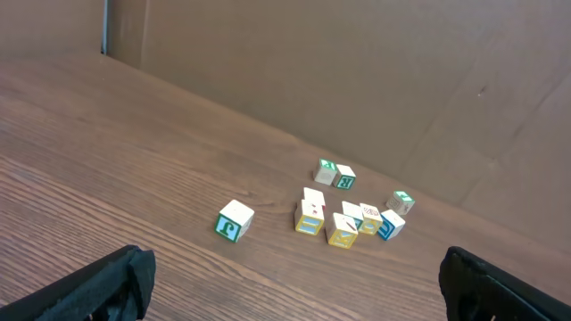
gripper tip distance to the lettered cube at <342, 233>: 11 inches.
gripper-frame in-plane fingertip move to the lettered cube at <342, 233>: Move the gripper 3 inches right and 7 inches down.
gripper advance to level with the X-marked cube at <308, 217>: 9 inches.
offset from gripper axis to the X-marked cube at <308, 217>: Aligning the claw with the X-marked cube at <308, 217> in the gripper's frame takes 1 inch right and 6 inches down.
